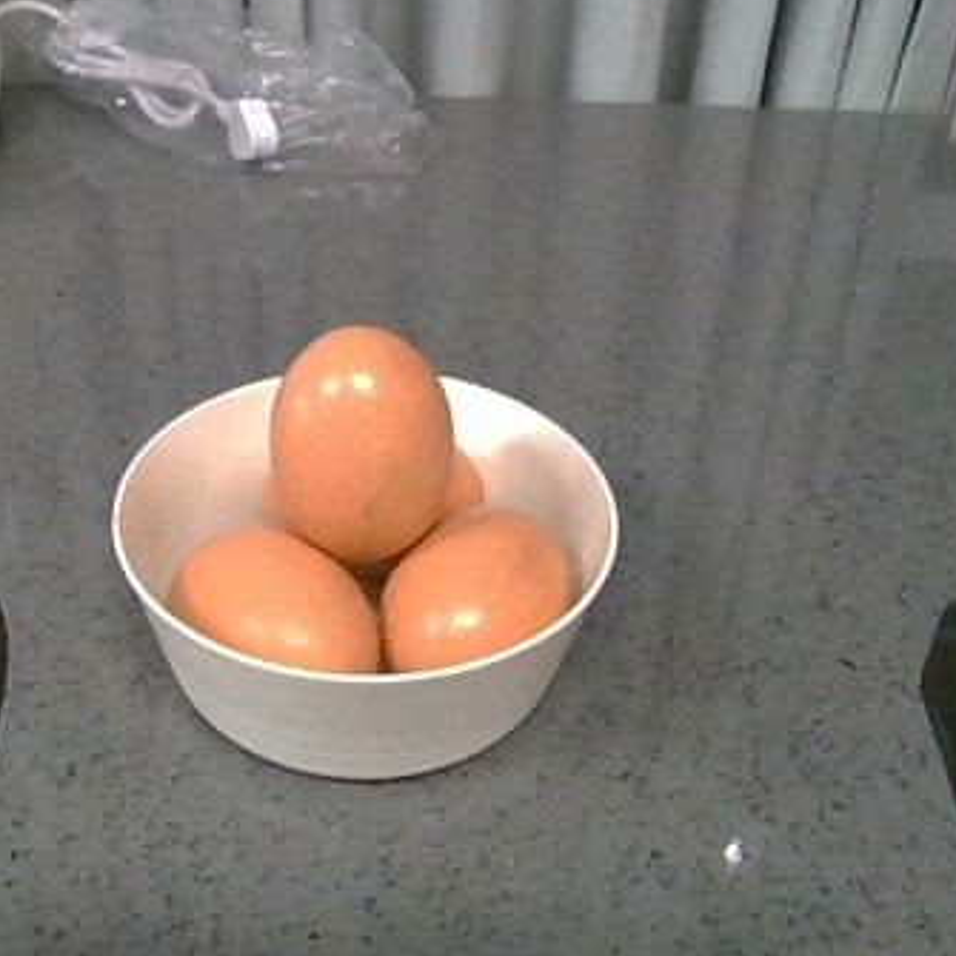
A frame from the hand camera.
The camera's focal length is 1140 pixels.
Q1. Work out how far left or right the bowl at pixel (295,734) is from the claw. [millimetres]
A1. left 21 mm

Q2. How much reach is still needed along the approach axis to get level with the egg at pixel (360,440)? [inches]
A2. 5.3 in

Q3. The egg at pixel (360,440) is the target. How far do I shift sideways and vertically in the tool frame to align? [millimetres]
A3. left 7 mm, down 67 mm

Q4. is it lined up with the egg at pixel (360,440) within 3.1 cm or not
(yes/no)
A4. no

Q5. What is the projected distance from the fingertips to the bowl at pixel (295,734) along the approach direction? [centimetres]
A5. 9.8 cm

